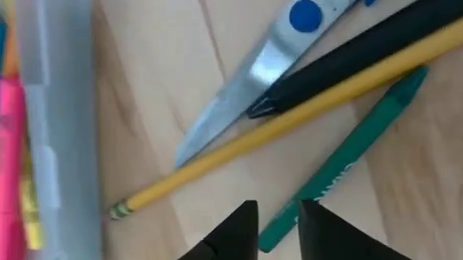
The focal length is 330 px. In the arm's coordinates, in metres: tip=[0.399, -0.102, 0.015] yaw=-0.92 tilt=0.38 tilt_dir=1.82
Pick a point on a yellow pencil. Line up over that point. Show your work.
Yellow pencil: pixel (328, 95)
Where the gripper would land: (295, 196)
Gap right in the picture: about 0.012 m
Gap up in the picture: about 0.040 m
Picture right, in the arm's axes = (cos(yaw), sin(yaw)) = (cos(-0.92), sin(-0.92)) = (0.606, -0.796)
Picture up, in the arm's axes = (-sin(yaw), cos(yaw)) = (0.796, 0.606)
Move = gap right * picture right + gap up * picture up = 0.012 * (0.606, -0.796) + 0.040 * (0.796, 0.606) = (0.039, 0.015) m
New position = tip + move = (0.399, -0.102) + (0.039, 0.015) = (0.438, -0.087) m
Distance to move = sqrt(0.039^2 + 0.015^2) = 0.042 m
Lined up already (within 0.02 m)? 0.042 >= 0.02, so no
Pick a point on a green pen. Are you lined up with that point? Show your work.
Green pen: pixel (349, 156)
Where the gripper would land: (295, 196)
Gap right in the picture: about 0.020 m
Gap up in the picture: about 0.019 m
Picture right, in the arm's axes = (cos(yaw), sin(yaw)) = (cos(-0.92), sin(-0.92)) = (0.606, -0.796)
Picture up, in the arm's axes = (-sin(yaw), cos(yaw)) = (0.796, 0.606)
Move = gap right * picture right + gap up * picture up = 0.020 * (0.606, -0.796) + 0.019 * (0.796, 0.606) = (0.027, -0.004) m
New position = tip + move = (0.399, -0.102) + (0.027, -0.004) = (0.426, -0.106) m
Distance to move = sqrt(0.027^2 + (-0.004)^2) = 0.027 m
Lined up (within 0.02 m)? 0.027 >= 0.02, so no
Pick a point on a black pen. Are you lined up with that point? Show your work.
Black pen: pixel (389, 45)
Where the gripper would land: (295, 196)
Gap right in the picture: about 0.030 m
Gap up in the picture: about 0.055 m
Picture right, in the arm's axes = (cos(yaw), sin(yaw)) = (cos(-0.92), sin(-0.92)) = (0.606, -0.796)
Picture up, in the arm's axes = (-sin(yaw), cos(yaw)) = (0.796, 0.606)
Move = gap right * picture right + gap up * picture up = 0.030 * (0.606, -0.796) + 0.055 * (0.796, 0.606) = (0.062, 0.009) m
New position = tip + move = (0.399, -0.102) + (0.062, 0.009) = (0.461, -0.093) m
Distance to move = sqrt(0.062^2 + 0.009^2) = 0.063 m
Lined up (within 0.02 m)? 0.063 >= 0.02, so no
